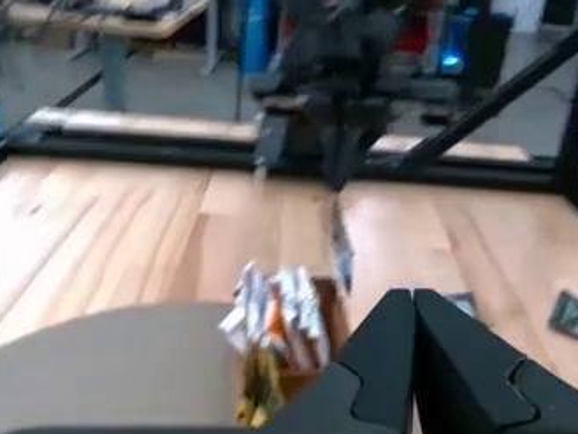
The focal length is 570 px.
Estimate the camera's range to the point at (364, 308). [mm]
497 mm.
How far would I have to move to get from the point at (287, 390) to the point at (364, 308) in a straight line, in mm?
Estimated: 165 mm.
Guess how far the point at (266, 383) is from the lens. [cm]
Its depth is about 31.6 cm.
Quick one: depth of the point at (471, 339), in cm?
That's 7.8 cm.
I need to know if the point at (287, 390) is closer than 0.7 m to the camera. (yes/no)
yes
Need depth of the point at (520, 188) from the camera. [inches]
Estimated at 29.3 in.
